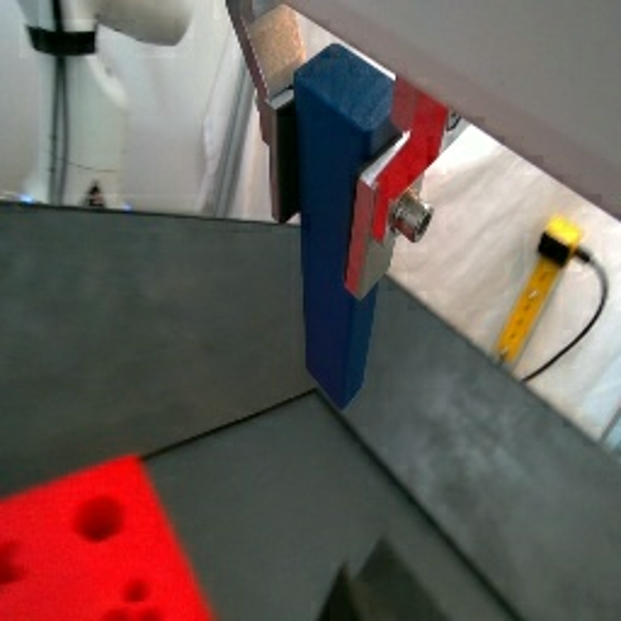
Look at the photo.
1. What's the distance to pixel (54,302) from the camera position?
roughly 36.7 centimeters
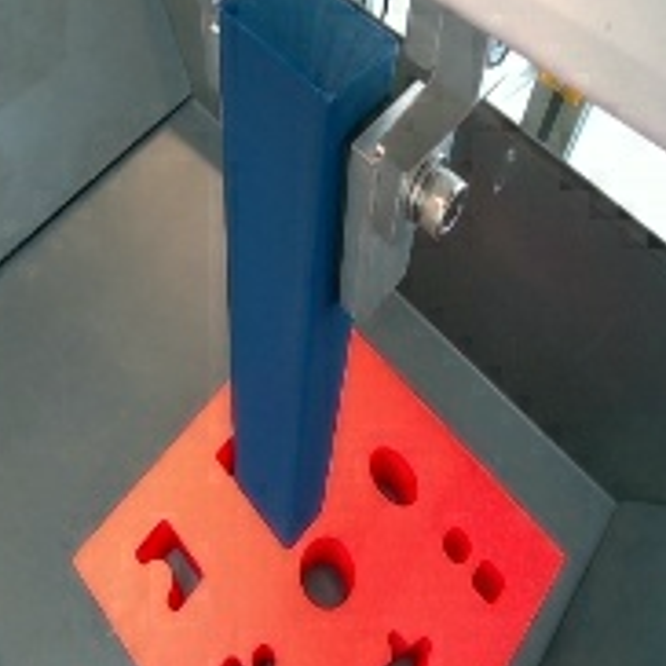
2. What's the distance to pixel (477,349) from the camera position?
roughly 49.0 centimeters
